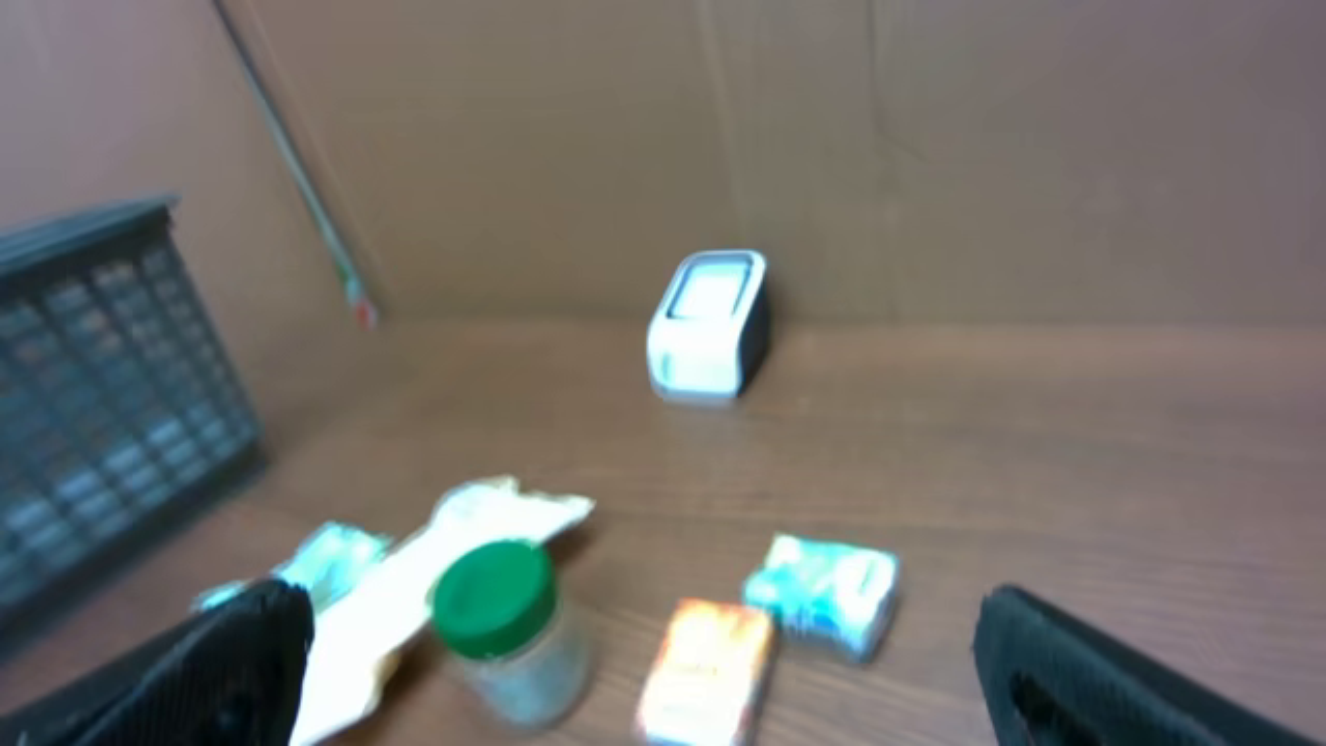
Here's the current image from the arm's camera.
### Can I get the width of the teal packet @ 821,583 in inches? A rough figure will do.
3

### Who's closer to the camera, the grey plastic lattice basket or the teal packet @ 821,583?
teal packet

